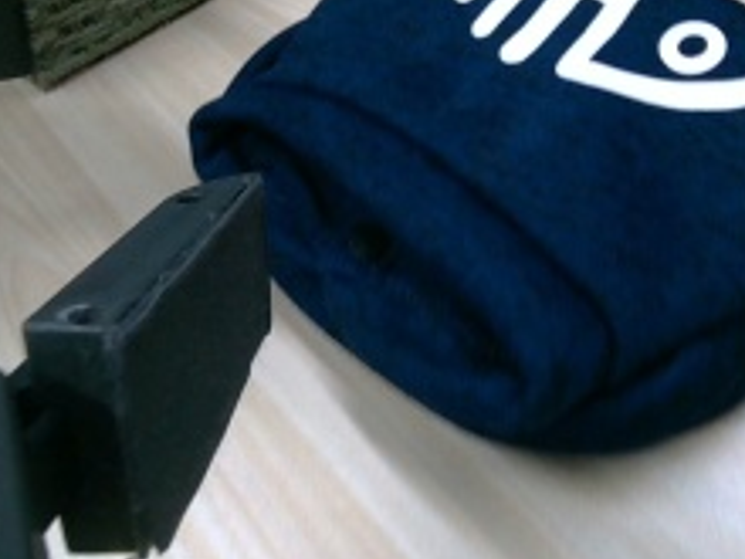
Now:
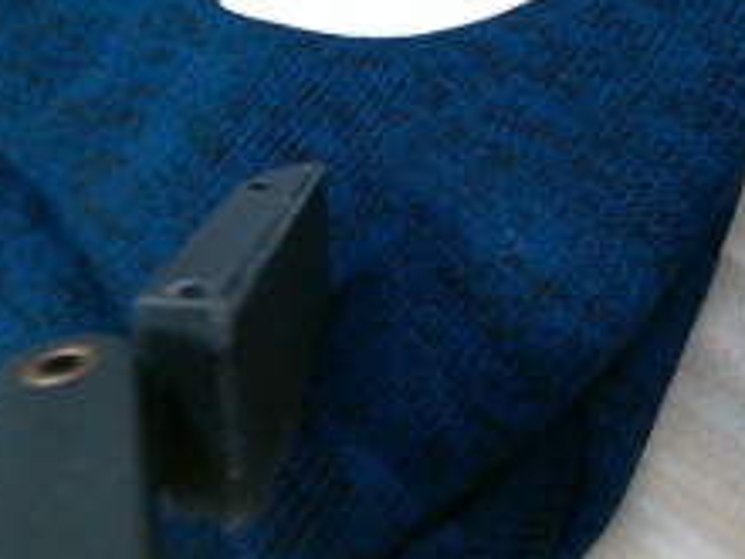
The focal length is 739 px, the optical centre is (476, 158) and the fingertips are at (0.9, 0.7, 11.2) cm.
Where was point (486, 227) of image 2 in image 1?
[729, 200]
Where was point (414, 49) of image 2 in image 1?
[685, 115]
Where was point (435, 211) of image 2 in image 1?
[695, 190]
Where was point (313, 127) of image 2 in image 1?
[628, 139]
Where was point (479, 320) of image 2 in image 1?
[732, 239]
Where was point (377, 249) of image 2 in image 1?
[664, 202]
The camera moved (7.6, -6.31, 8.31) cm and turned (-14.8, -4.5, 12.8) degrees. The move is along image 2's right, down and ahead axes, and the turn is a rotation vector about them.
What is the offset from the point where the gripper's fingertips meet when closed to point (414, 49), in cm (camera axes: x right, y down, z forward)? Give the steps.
Match in image 1: (685, 115)
Lens distortion: small
Corrected for the turn = (685, 115) rotated by (14.8, 4.5, -12.8) degrees = (725, -144)
Disparity in x = 725 - 414 = 311 px
Pixels from centre = 725 - 476 = 249 px
Depth = (focal length × move right - pixels from centre × move ahead) / disparity = (739 × 7.6 - 249 × 8.31) / 311 = (5616.4 - 2069.19) / 311 = 3547.21 / 311 = 11.4 cm
Right of the camera = (x - centre x) × depth / focal length = (414 - 476) × 11.4 / 739 = -1.0 cm
Down from the camera = (y - centre y) × depth / focal length = (49 - 158) × 11.4 / 739 = -1.7 cm
Offset = (right, down, depth) - fingertips = (-1.0, -1.7, 11.4) - (0.9, 0.7, 11.2) = (-1.9, -2.4, 0.2) cm
If I closed now, would that point be between the fingertips? no
